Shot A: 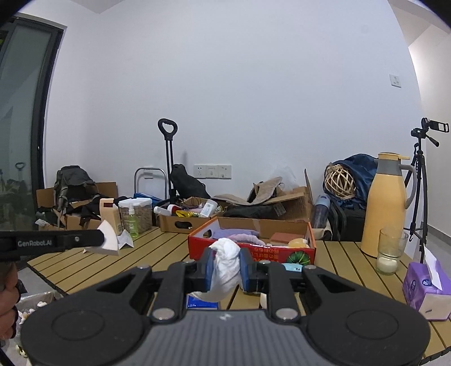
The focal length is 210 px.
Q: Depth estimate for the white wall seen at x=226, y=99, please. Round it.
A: 48in
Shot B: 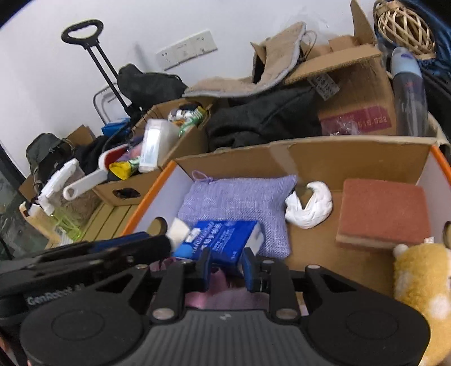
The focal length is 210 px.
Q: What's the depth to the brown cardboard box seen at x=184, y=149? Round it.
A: 13in
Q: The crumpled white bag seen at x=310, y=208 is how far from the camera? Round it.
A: 8in
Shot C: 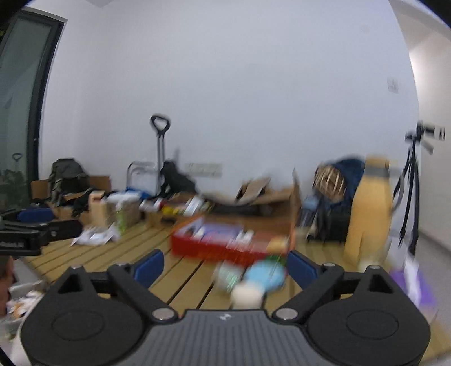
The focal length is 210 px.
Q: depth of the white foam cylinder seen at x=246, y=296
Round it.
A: 14in
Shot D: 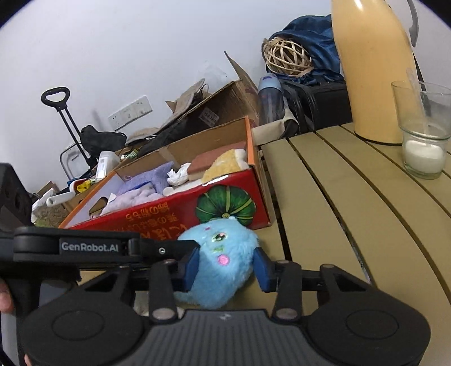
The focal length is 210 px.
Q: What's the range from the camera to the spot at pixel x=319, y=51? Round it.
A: 21in
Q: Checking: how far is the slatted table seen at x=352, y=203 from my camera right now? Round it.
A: 7in
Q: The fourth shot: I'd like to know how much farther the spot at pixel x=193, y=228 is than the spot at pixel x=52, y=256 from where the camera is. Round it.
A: 4in
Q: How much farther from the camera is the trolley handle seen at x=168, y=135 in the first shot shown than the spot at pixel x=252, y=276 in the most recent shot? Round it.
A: 37in
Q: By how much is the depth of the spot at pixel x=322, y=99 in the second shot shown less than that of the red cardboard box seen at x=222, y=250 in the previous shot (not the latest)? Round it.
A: 7in
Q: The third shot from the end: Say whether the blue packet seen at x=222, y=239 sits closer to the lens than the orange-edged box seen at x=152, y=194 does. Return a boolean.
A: True
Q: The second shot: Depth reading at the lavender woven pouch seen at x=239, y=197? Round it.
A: 9in
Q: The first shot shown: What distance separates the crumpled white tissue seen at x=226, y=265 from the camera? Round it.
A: 5in
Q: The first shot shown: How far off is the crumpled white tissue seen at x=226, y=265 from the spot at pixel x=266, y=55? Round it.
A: 56in
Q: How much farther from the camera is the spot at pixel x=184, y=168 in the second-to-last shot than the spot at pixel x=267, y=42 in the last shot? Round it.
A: 30in
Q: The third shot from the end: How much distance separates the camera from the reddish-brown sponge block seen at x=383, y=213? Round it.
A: 6in
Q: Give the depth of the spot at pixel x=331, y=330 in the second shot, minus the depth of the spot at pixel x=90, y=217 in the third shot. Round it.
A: -33in
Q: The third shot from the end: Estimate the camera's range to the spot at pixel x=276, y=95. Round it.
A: 10in
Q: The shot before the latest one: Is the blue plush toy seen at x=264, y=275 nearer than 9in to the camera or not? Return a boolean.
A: False
